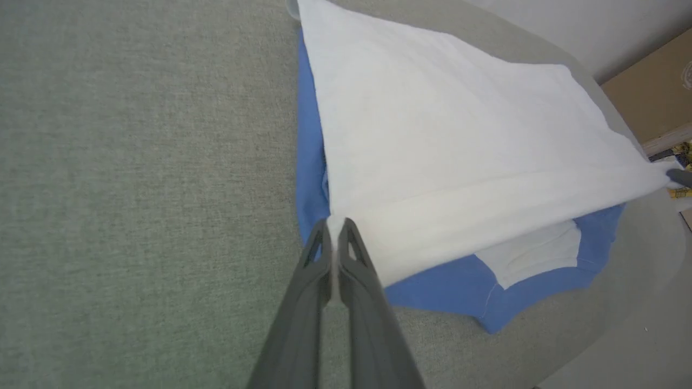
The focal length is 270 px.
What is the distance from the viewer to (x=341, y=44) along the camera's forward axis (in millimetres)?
177

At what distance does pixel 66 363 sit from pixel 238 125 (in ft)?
0.409

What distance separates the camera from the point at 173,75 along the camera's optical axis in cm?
14.7

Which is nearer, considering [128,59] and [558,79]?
[128,59]

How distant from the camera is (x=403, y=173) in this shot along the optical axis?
15.3 cm

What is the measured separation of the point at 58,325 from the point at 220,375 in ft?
0.213

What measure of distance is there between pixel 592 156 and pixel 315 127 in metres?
0.257

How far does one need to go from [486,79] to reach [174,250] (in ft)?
0.867

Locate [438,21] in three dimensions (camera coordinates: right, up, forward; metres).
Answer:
(0.107, 0.187, 0.295)

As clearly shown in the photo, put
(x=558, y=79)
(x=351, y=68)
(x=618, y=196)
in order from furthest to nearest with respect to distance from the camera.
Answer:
1. (x=558, y=79)
2. (x=618, y=196)
3. (x=351, y=68)

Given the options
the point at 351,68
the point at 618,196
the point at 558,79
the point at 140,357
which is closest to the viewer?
the point at 140,357

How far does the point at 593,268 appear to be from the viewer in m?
0.218

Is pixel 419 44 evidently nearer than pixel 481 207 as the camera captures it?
No

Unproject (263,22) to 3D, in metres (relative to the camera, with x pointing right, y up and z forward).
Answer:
(-0.057, 0.117, 0.185)

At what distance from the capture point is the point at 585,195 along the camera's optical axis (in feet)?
0.640

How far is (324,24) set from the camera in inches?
7.03

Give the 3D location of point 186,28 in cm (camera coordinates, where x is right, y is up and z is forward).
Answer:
(-9.9, 10.0, 16.2)

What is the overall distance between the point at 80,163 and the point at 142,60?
6.7cm

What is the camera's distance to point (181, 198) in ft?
0.413

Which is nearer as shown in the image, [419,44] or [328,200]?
[328,200]

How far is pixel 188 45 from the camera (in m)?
0.158

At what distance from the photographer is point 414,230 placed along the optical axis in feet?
0.436
